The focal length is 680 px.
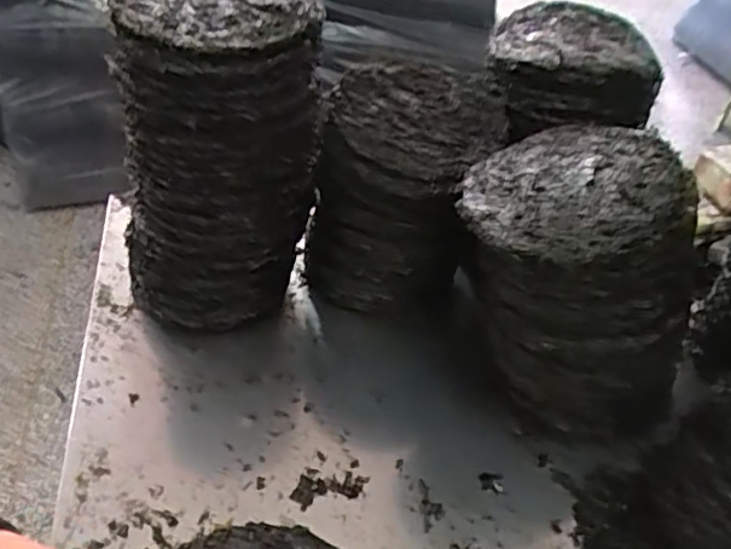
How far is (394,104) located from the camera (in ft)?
2.521

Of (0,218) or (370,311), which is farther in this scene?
(0,218)

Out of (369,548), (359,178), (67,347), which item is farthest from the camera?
(67,347)

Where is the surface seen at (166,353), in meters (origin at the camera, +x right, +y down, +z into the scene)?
(-0.243, 0.097, 0.829)

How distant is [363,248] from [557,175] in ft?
0.865

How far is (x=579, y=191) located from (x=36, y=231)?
7.037 feet

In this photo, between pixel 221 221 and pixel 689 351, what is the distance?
606 millimetres

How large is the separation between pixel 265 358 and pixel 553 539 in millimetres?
393

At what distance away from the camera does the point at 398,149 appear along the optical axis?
28.59 inches

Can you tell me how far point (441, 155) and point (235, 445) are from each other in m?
0.380

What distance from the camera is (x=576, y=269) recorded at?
57.1 cm

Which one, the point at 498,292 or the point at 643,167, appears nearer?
the point at 643,167

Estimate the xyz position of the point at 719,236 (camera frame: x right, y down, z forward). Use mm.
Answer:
(544, -59, 1042)

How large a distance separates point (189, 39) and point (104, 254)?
438mm

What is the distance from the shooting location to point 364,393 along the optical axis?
0.832 metres

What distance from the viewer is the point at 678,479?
25.03 inches

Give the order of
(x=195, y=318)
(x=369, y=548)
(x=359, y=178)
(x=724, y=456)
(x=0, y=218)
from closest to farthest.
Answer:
(x=724, y=456), (x=369, y=548), (x=359, y=178), (x=195, y=318), (x=0, y=218)

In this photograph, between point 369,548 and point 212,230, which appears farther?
point 212,230

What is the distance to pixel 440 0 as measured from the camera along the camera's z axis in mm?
2571

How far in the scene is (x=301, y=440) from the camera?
739 millimetres

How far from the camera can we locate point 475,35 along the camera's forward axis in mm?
2612

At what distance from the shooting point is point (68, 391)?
1727 mm

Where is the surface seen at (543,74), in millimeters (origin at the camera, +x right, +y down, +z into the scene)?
(188, -212, 720)
